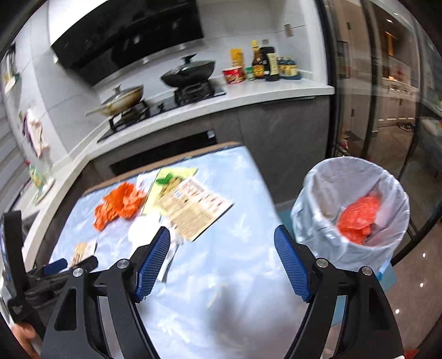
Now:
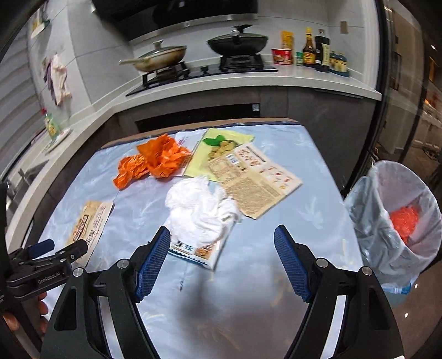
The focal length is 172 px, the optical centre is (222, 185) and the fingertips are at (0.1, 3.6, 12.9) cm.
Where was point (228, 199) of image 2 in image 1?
[173, 228]
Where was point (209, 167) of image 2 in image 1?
[160, 203]
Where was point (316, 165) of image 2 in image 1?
[250, 184]
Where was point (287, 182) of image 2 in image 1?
[219, 206]
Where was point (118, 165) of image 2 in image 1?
[95, 212]
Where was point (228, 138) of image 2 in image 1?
[175, 175]
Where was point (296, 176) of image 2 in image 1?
[227, 198]
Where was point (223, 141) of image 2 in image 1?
[171, 179]
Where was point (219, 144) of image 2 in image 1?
[168, 182]
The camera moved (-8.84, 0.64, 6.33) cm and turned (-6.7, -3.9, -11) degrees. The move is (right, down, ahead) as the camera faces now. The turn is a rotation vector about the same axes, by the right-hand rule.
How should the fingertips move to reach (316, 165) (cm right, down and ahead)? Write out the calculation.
Match in image 1: (250, 184)
Lens distortion: too large to triangulate
Depth ≈ 27.8 cm
Right of the camera ≈ 17.2 cm
Down from the camera ≈ -3.7 cm
Offset = (right, down, depth) - fingertips = (17.2, -3.7, 27.8) - (0.1, 3.6, 12.9) = (17.1, -7.3, 14.9) cm
Would closing now pinch that exact spot? no
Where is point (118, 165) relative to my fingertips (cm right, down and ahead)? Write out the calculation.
Match in image 1: (95, 212)
Lens distortion: too large to triangulate
Depth ≈ 28.5 cm
Right of the camera ≈ -19.8 cm
Down from the camera ≈ -4.0 cm
Offset = (right, down, depth) - fingertips = (-19.8, -4.0, 28.5) - (0.1, 3.6, 12.9) = (-19.9, -7.6, 15.6) cm
Would closing now pinch that exact spot? no
